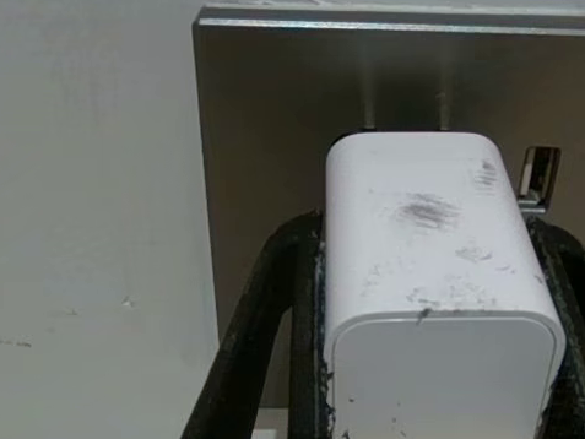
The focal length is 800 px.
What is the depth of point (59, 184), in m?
0.148
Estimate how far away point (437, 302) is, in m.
0.095
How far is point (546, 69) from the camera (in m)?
0.128
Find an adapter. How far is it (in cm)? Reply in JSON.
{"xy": [437, 351], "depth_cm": 9.7}
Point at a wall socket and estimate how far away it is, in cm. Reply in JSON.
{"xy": [258, 107], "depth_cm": 13.2}
